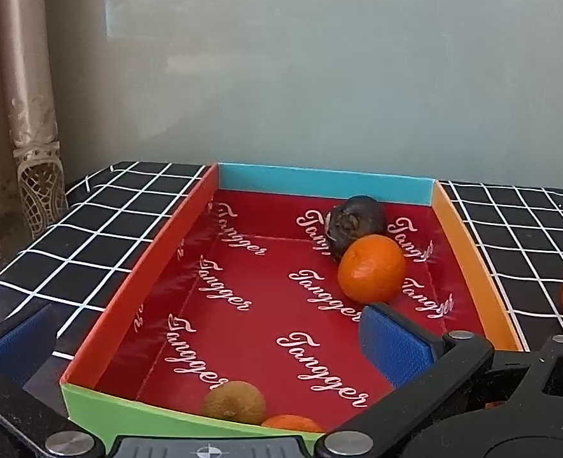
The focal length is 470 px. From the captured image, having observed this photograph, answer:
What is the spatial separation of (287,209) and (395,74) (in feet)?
0.82

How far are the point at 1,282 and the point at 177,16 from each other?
37.0 cm

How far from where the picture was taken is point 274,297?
300mm

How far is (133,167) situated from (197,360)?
0.33 metres

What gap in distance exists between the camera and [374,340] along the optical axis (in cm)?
13.3

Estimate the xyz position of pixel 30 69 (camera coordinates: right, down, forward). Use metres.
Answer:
(-0.284, -0.181, 0.468)

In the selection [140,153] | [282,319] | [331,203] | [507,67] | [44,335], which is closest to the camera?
[44,335]

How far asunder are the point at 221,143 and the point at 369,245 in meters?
0.33

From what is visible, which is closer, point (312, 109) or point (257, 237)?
point (257, 237)

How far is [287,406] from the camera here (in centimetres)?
21.7

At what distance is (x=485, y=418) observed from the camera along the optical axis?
0.07m

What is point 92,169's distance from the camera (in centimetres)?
59.8

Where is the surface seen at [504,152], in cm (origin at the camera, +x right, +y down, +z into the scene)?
(27.4, -8.6, 52.8)

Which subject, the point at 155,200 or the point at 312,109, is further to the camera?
the point at 312,109

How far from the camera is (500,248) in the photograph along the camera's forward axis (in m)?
0.37

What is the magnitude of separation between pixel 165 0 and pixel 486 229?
16.82 inches

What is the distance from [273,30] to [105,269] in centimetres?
33.5

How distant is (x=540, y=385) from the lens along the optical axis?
0.252 ft

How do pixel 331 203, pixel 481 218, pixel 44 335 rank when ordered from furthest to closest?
pixel 481 218
pixel 331 203
pixel 44 335

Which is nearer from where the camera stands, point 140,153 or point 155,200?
point 155,200

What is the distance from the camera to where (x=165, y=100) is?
551mm

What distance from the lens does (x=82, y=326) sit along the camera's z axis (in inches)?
10.28

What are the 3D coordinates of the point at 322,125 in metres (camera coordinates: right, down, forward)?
(0.049, -0.118, 0.543)
